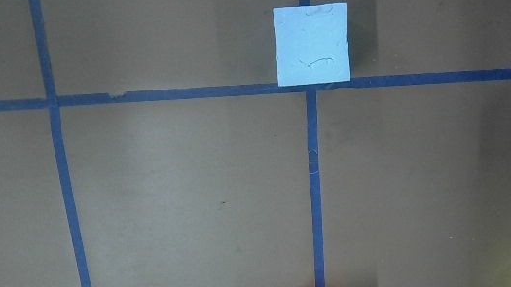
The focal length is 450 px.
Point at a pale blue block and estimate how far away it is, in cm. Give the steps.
Position in the image: (311, 32)
Edge pixels: (309, 5), (314, 83)
Span in pixels = √((314 − 309)² + (83 − 5)²) = 78 px
Real span ≈ 5.9 cm
Distance from the camera = focal length × real span / span in pixels = 450 × 5.9 / 78 = 34.0 cm
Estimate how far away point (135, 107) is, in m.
0.429
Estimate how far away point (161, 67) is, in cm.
42.1
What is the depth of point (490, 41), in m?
0.420
